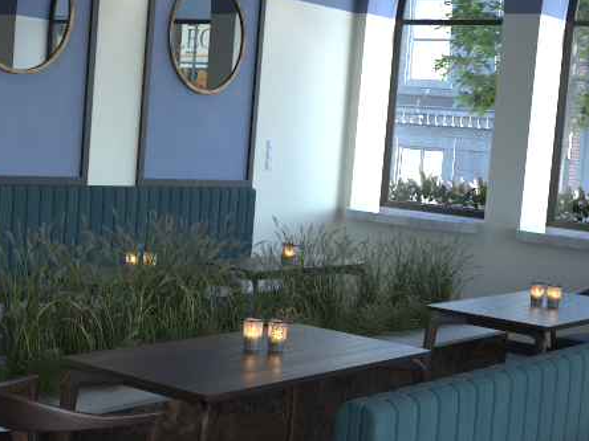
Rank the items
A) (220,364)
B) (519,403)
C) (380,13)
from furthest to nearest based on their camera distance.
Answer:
(380,13)
(220,364)
(519,403)

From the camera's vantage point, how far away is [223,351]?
14.9 ft

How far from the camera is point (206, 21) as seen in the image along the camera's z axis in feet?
28.4

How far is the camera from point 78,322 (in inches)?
199

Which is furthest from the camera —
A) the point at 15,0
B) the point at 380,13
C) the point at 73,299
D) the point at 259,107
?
the point at 380,13

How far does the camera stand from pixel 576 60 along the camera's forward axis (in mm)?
9586

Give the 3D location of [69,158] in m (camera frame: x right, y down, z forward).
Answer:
(-1.49, -0.41, 7.73)

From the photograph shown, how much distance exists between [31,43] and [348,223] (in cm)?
382

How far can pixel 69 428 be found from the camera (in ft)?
11.5

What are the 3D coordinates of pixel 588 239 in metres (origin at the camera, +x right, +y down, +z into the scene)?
(2.16, 0.14, 8.71)

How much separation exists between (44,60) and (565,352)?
4.51 m

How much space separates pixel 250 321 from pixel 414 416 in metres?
1.58

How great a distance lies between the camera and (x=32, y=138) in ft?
24.5

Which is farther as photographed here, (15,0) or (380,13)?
(380,13)

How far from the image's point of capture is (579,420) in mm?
4040

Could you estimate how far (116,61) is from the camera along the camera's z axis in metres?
7.98

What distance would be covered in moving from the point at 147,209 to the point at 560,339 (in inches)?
116

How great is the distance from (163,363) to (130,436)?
2.51 ft

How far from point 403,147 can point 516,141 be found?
142 centimetres

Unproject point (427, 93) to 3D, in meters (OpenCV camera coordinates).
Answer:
(1.17, -1.12, 10.40)

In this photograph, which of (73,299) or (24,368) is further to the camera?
(73,299)

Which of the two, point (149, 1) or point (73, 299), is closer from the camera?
point (73, 299)

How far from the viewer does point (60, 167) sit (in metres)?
7.68
